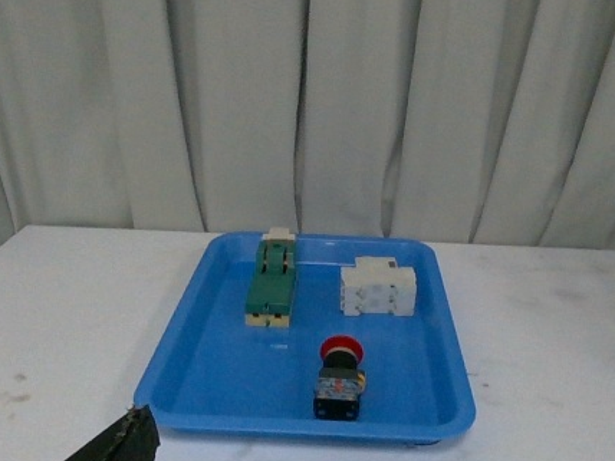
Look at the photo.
Q: distance gripper fingertips→the blue tray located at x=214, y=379? Roughly is fine. Reply in plain English.
A: Around 425 mm to the blue tray.
